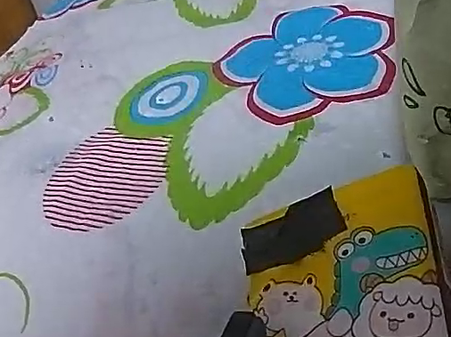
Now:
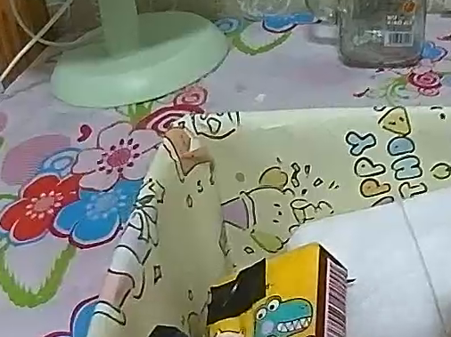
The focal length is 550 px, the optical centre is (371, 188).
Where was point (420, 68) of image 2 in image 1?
out of view
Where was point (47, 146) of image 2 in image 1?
out of view
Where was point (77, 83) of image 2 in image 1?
out of view
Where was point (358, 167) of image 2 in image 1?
out of view
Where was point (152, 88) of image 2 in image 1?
out of view
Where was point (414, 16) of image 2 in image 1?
out of view
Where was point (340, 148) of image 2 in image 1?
out of view
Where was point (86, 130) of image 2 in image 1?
out of view
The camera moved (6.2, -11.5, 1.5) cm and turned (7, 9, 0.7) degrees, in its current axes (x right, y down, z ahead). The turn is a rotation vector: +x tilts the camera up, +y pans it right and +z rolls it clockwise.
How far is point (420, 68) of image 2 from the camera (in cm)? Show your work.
Same point in image 1: out of view, so can't triangulate
Depth by eye: about 46.1 cm
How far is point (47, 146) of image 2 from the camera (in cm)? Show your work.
Same point in image 1: out of view, so can't triangulate
Depth by eye: about 36.8 cm
